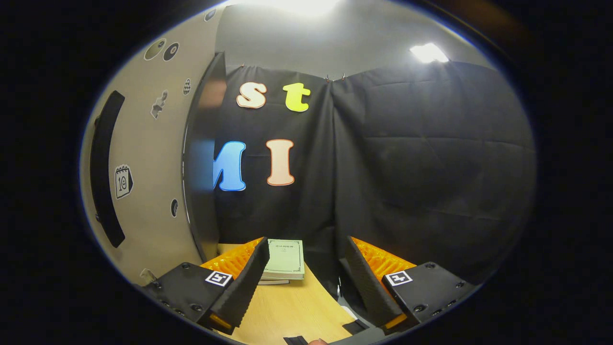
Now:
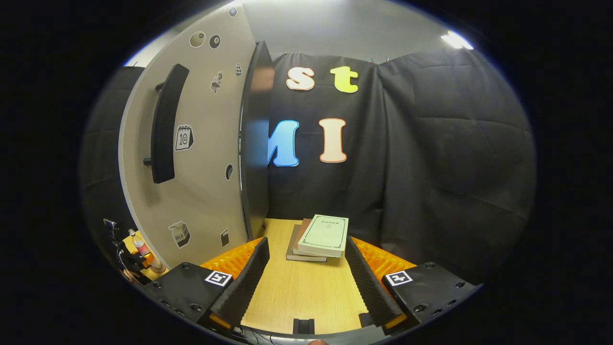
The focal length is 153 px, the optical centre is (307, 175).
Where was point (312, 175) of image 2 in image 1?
[259, 199]
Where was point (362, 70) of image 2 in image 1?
[315, 87]
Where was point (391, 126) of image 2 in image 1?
[340, 146]
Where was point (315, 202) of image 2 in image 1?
[265, 226]
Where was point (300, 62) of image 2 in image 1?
[254, 77]
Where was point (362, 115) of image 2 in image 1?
[310, 135]
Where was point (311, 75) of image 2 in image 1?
[263, 92]
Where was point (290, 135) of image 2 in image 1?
[236, 157]
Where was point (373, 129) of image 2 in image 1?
[320, 149]
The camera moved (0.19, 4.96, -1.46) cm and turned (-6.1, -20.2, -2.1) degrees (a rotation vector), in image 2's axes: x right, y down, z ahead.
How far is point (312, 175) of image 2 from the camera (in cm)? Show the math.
In image 1: (259, 199)
Lens distortion: small
Corrected for the turn = (259, 199) rotated by (6.1, 20.2, 2.1) degrees = (314, 181)
Shift in y = 181 − 175 = 6 px, too small to triangulate
Depth ≈ 80.4 cm
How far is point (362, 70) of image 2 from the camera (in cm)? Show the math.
In image 1: (315, 87)
Lens distortion: too large to triangulate
Depth ≈ 75.4 cm
